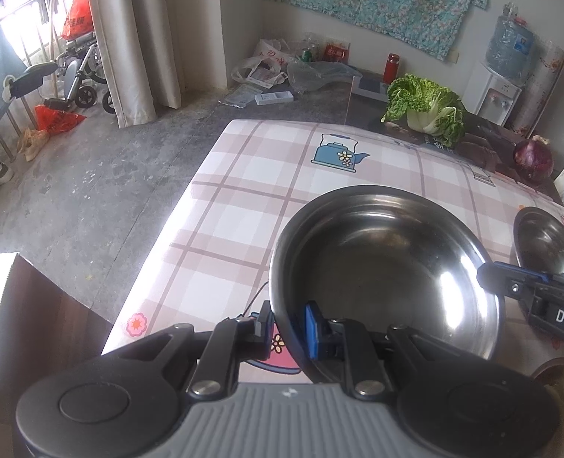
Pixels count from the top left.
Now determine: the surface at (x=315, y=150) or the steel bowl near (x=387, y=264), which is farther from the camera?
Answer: surface at (x=315, y=150)
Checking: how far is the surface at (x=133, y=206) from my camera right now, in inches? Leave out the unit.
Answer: 35.6
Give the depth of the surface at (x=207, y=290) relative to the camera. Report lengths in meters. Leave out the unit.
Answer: 0.219
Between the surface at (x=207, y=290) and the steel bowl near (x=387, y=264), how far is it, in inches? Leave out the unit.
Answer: 5.6
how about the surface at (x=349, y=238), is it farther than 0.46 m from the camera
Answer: Nope
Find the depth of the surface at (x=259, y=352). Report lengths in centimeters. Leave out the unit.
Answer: 9.8
